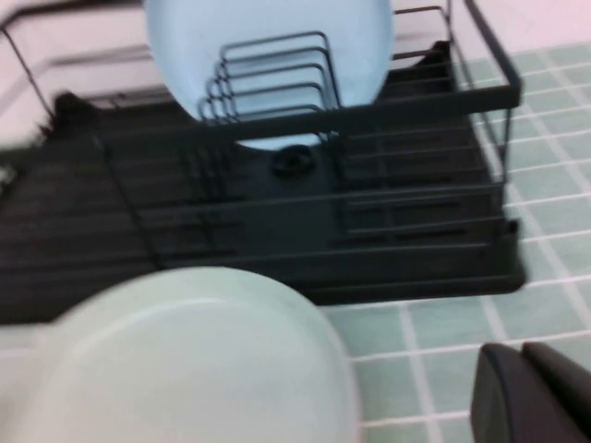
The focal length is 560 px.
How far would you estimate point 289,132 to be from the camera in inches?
10.57

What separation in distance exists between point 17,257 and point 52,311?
0.070 metres

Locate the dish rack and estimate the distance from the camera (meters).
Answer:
(278,222), 0.364 meters

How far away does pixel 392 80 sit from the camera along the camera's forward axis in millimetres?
483

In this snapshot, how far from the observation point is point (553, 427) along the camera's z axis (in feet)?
0.267

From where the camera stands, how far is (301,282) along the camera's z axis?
319 millimetres

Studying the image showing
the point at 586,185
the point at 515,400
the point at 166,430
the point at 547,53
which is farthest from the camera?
the point at 547,53

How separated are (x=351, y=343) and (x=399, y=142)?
0.601 feet

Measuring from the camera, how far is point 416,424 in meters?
0.252

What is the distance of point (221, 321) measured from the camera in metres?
0.303

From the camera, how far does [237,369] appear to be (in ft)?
0.919

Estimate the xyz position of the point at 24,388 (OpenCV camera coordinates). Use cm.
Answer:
(-13.5, 8.2, 28.8)

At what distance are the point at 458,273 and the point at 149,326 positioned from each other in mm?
173

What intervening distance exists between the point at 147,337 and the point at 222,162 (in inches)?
6.65

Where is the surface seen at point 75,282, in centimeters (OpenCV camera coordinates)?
(-13.2, 3.4, 35.0)

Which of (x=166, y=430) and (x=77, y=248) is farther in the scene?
(x=77, y=248)

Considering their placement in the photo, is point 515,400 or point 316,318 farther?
point 316,318

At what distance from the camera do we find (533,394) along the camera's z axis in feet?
0.297
